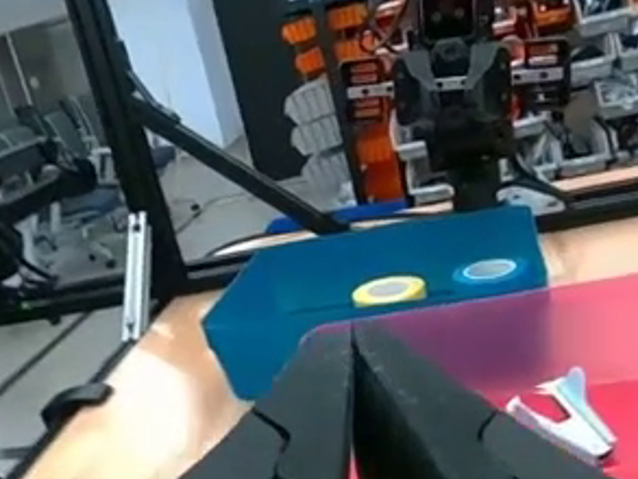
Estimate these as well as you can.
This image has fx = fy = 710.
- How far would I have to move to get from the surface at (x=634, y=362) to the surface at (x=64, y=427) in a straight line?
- around 16.9 inches
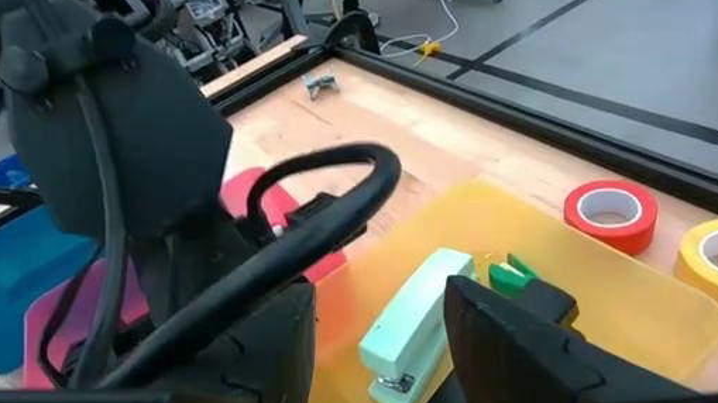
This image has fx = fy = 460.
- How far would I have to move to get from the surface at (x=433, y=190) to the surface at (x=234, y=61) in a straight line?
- around 82.2 inches
